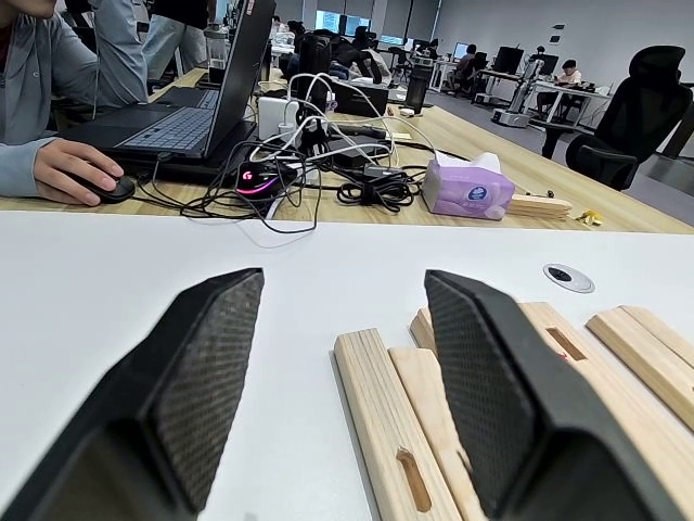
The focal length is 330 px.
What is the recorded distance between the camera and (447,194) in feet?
1.722

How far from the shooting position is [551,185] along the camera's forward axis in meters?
0.787

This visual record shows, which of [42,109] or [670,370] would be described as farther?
[42,109]

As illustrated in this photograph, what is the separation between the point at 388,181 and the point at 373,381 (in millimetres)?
436

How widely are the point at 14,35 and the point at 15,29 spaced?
0.014 meters

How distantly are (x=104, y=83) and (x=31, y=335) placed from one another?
728 mm

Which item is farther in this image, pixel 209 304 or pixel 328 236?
pixel 328 236

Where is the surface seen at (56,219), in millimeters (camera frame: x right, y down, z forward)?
(-341, -59, 386)

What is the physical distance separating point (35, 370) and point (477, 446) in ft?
0.969

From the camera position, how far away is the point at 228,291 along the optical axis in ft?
0.248

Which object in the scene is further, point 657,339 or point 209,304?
point 657,339

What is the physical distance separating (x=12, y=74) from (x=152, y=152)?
1.486 feet

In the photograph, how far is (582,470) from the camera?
4.8 centimetres

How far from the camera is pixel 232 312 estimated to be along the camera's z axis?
7.7cm

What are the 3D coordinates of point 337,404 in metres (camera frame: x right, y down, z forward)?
(-0.006, 0.097, 0.236)

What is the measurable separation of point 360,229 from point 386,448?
0.319 m

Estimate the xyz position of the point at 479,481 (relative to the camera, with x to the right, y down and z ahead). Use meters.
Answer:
(0.027, 0.043, 0.066)

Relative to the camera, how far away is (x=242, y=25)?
1.405 feet

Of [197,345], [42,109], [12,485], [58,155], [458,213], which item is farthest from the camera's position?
[42,109]

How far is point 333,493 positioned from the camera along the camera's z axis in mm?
191

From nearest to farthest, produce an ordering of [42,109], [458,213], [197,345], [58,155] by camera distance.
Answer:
[197,345] < [58,155] < [458,213] < [42,109]

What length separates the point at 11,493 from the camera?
16.9 cm

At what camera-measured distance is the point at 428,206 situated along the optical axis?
0.568 m
